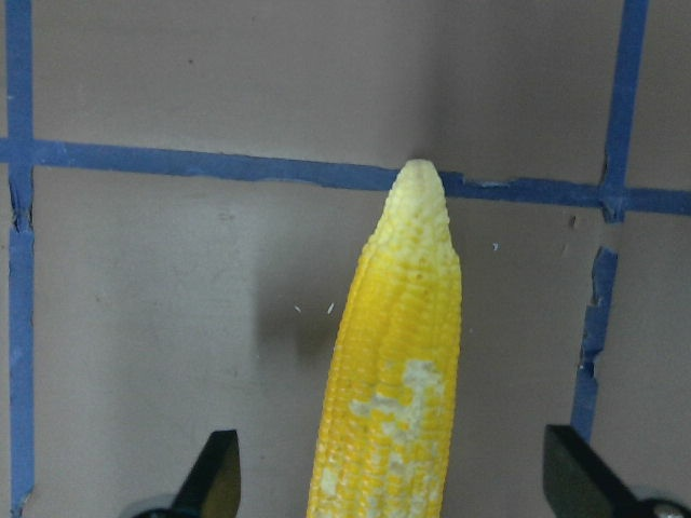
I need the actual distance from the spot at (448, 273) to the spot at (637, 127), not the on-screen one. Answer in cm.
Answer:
10.3
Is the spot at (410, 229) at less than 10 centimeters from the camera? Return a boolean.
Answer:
False
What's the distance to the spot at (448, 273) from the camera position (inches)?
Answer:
6.9
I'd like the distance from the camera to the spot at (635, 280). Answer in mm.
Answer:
211
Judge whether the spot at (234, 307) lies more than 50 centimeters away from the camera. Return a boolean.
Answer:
False
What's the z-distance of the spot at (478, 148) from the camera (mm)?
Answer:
201
